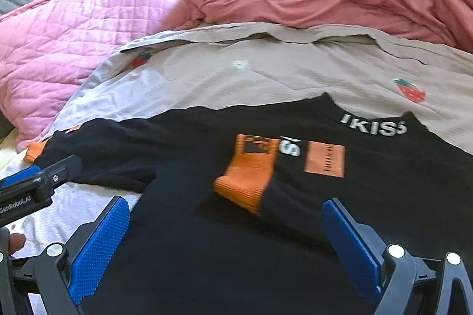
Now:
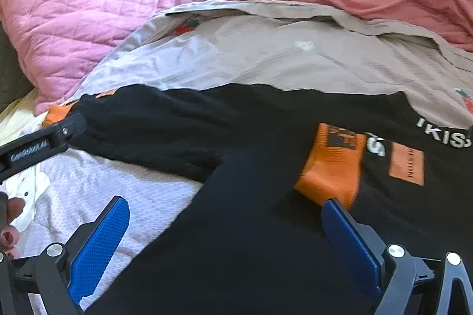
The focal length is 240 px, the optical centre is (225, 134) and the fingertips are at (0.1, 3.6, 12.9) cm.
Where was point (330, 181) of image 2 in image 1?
[241, 182]
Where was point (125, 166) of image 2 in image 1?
[89, 187]
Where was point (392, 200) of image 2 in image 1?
[306, 193]
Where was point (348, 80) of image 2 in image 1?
[276, 91]
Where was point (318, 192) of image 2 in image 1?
[231, 193]
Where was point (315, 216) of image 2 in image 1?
[234, 213]
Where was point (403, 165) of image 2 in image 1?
[320, 160]
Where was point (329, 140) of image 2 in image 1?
[246, 148]
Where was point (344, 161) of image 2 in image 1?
[257, 164]
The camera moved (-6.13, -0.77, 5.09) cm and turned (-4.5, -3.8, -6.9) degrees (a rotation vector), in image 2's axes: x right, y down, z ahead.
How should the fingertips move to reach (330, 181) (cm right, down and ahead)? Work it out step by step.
Same point in image 1: (241, 182)
Lens distortion: too large to triangulate
Depth ≈ 18.5 cm
Right of the camera ≈ 8.9 cm
Down from the camera ≈ 4.0 cm
Offset = (right, down, depth) - fingertips = (8.9, 4.0, 18.5) - (0.1, 3.6, 12.9) = (8.8, 0.4, 5.6) cm
Between the fingers? no
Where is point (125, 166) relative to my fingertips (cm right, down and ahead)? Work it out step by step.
Same point in image 1: (89, 187)
Lens distortion: too large to triangulate
Depth ≈ 25.9 cm
Right of the camera ≈ -11.5 cm
Down from the camera ≈ 3.7 cm
Offset = (right, down, depth) - fingertips = (-11.5, 3.7, 25.9) - (0.1, 3.6, 12.9) = (-11.6, 0.1, 13.0) cm
Between the fingers? no
